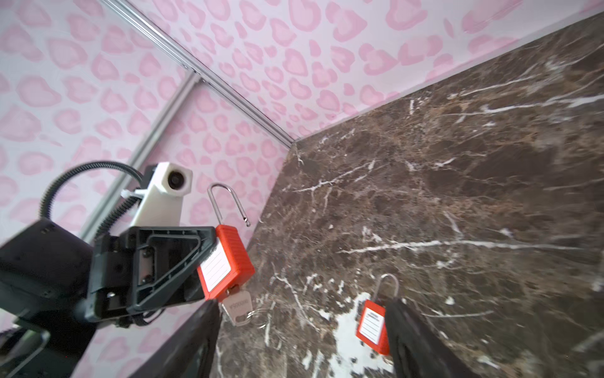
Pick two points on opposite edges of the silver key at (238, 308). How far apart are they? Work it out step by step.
True span ≈ 1.9 cm
Endpoints: (227, 313), (251, 303)
Span in the image = √((251 − 227)² + (313 − 303)²) = 26 px
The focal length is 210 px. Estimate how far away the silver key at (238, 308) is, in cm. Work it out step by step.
Depth = focal length × true span ÷ span in the image = 210 × 1.9 ÷ 26 = 15.3 cm
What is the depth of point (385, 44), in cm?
41.5
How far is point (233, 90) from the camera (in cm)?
74.0
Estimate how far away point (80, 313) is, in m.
0.206
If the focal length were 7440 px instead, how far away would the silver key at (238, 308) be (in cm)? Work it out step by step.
Depth = focal length × true span ÷ span in the image = 7440 × 1.9 ÷ 26 = 543.7 cm
